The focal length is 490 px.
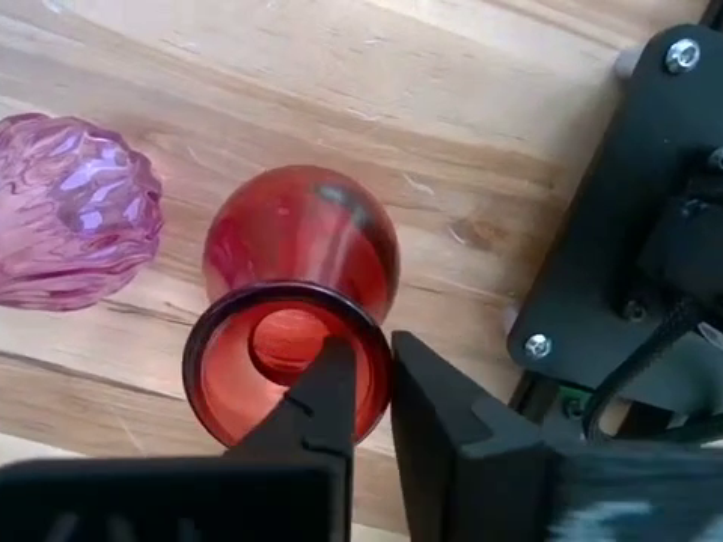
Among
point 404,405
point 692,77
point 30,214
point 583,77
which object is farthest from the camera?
point 583,77

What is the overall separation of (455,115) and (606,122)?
0.057 metres

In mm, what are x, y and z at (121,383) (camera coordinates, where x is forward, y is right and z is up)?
(211, -107, -50)

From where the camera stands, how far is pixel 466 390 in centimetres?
7.8

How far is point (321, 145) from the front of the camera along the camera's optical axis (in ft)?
0.610

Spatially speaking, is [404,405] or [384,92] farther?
[384,92]

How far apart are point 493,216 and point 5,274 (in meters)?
0.165

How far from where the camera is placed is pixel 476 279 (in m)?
0.208

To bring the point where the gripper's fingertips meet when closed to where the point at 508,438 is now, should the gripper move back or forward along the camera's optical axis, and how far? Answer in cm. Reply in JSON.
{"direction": "back", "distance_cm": 4.6}

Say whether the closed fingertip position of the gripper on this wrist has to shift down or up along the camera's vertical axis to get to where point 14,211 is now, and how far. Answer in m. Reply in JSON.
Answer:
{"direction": "up", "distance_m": 0.033}

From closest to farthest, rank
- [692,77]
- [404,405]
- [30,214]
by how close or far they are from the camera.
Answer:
[404,405], [30,214], [692,77]

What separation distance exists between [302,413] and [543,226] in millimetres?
161

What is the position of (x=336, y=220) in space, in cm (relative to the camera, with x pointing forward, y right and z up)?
(14.0, -0.7, 1.4)

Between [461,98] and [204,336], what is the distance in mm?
134

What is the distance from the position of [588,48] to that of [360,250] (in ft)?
0.391

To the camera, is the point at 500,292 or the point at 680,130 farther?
the point at 500,292

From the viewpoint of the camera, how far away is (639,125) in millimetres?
167

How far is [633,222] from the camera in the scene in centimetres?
17.6

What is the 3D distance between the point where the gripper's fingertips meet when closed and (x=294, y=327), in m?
0.020

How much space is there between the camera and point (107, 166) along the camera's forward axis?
139 mm

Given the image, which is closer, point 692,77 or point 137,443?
point 692,77

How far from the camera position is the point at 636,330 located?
0.614 ft

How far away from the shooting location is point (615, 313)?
0.609ft

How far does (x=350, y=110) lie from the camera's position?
183mm

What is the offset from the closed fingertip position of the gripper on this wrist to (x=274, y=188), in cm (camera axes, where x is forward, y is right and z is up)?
(3.4, -2.8, 4.3)

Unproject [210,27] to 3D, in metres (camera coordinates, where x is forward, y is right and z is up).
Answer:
(0.170, -0.054, 0.087)
